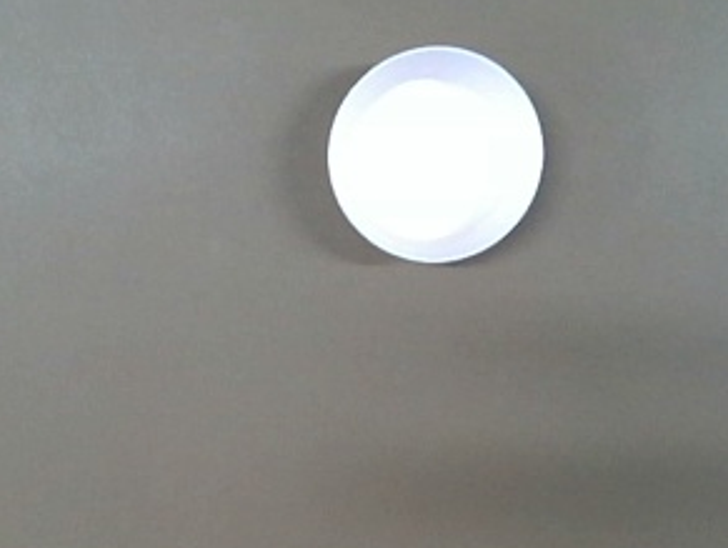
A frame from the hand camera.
The pink bowl near (434, 153) is at a depth of 60 cm.
In camera coordinates, the spot at (366, 216) has a depth of 59 cm.
The actual distance between the pink bowl near (434, 153) and the spot at (216, 491) is close to 25 cm.
